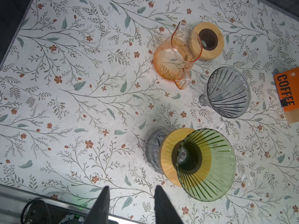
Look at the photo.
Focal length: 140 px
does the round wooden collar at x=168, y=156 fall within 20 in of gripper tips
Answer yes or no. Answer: yes
